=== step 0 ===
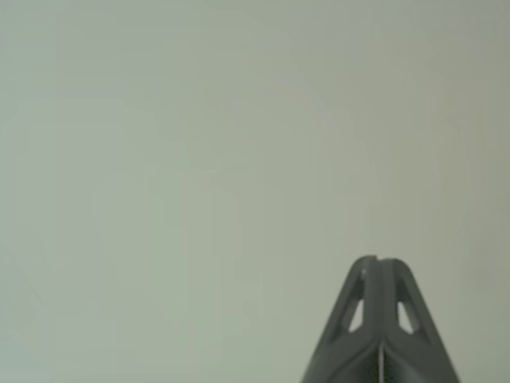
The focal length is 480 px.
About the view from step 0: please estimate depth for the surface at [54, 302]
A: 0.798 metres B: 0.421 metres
A: 0.798 metres
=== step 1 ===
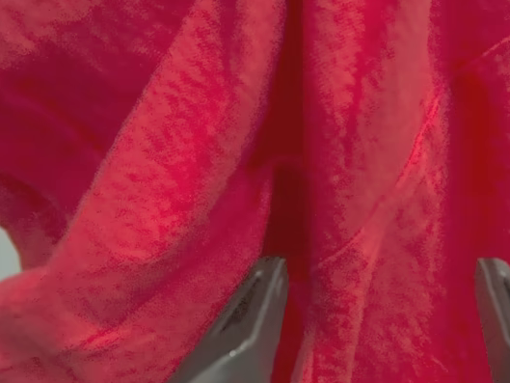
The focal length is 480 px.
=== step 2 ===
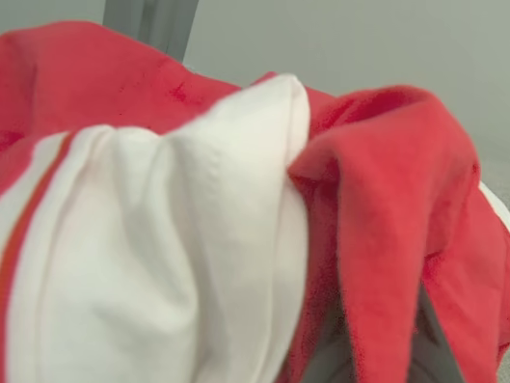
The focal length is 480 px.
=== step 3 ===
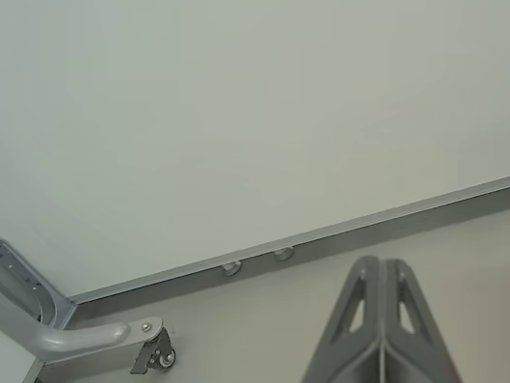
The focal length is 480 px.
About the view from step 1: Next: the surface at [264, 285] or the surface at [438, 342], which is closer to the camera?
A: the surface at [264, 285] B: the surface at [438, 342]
A: the surface at [264, 285]
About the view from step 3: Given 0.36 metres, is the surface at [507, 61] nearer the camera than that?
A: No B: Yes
A: No
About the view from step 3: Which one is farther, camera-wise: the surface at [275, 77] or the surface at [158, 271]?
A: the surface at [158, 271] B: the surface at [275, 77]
A: the surface at [158, 271]
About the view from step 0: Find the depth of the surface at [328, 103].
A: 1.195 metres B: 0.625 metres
B: 0.625 metres
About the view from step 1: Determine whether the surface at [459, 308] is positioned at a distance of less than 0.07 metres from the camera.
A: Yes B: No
B: No
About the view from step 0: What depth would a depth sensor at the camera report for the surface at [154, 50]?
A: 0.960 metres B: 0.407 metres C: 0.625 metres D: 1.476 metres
C: 0.625 metres
